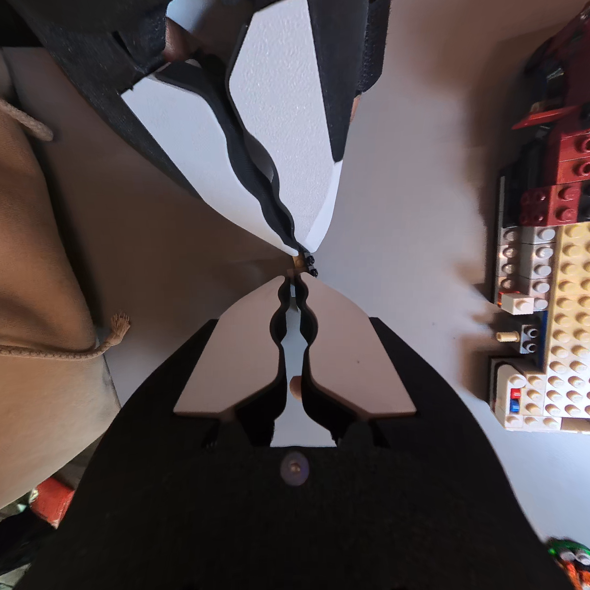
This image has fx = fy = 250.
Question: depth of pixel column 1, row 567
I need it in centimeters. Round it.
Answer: 155 cm

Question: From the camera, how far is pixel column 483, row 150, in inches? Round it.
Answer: 5 in

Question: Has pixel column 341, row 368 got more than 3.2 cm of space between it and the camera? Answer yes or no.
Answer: Yes

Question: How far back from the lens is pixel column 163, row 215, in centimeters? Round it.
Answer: 17 cm

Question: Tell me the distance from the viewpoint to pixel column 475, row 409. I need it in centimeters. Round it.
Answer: 15 cm

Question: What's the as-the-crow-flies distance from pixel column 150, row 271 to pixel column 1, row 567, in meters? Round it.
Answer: 2.80 m

